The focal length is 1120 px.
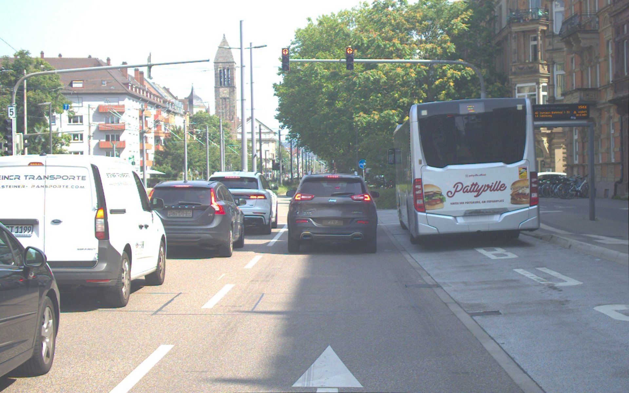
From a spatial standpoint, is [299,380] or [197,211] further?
[197,211]

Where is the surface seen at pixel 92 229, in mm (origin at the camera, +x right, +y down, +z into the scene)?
(-2482, 418, 12648)

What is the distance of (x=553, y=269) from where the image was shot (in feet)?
57.7

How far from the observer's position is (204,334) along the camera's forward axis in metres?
11.2

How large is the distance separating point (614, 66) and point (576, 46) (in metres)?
4.56

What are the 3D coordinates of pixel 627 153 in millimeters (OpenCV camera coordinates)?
(14450, -1761, 51500)

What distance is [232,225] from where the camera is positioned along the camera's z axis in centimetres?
2115

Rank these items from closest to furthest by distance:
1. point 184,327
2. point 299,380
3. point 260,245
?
point 299,380 < point 184,327 < point 260,245

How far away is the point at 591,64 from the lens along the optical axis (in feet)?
191

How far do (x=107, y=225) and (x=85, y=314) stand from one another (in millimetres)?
1026

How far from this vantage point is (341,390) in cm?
816

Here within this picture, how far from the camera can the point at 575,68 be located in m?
62.3

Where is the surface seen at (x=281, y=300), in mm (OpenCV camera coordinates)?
(-391, 1355, 14237)

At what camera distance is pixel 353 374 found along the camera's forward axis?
8.81 m

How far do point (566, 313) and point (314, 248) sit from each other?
1044cm

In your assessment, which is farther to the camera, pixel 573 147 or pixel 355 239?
pixel 573 147

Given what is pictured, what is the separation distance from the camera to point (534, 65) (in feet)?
251

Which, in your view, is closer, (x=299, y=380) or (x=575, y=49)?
(x=299, y=380)

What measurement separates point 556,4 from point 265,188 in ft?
172

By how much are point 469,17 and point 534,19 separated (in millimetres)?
4677

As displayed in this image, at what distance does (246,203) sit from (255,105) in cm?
3792

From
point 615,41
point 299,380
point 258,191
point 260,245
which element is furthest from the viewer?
point 615,41

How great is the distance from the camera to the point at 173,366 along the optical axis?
29.9ft
